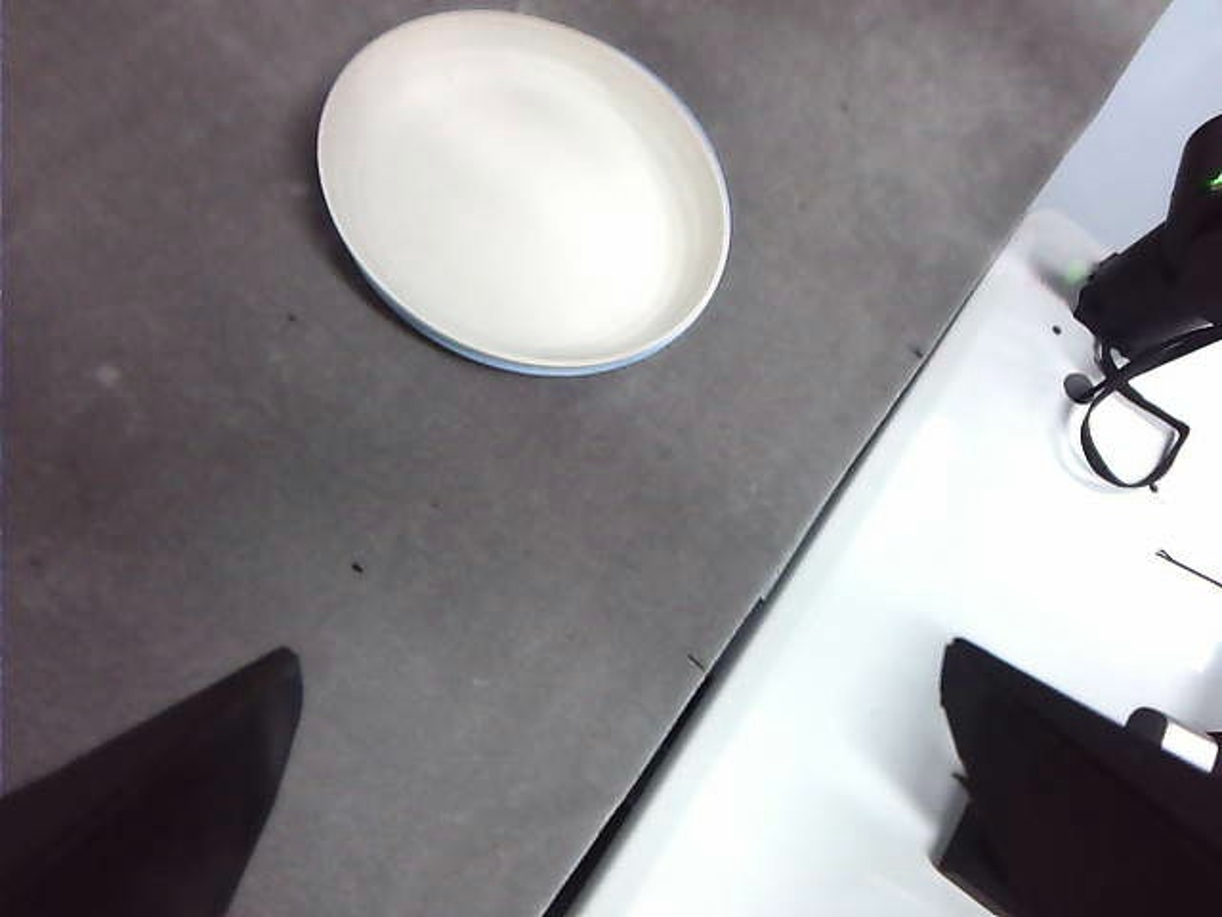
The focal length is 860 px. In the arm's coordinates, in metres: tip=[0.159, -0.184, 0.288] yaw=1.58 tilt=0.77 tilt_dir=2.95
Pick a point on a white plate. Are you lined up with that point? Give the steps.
White plate: at (527, 195)
Spot straight below the gripper: (509, 769)
Gap right in the image ≈ -0.005 m (as if seen from straight overhead; perspective puts the point's pixel right of the landing spot)
Gap up in the image ≈ 0.282 m
Image right, in the arm's axes = (cos(yaw), sin(yaw)) = (cos(1.58), sin(1.58)) = (-0.009, 1.000)
Image up, in the arm's axes = (-sin(yaw), cos(yaw)) = (-1.000, -0.009)
Move = gap right × image right + gap up × image up = -0.005 × (-0.009, 1.000) + 0.282 × (-1.000, -0.009) = (-0.282, -0.008) m
Target = tip + move = (0.159, -0.184) + (-0.282, -0.008) = (-0.123, -0.192) m
Length of the move = √((-0.282)² + (-0.008)²) = 0.282 m
Lined up (within 0.02 m)? 0.282 ≥ 0.02, so no
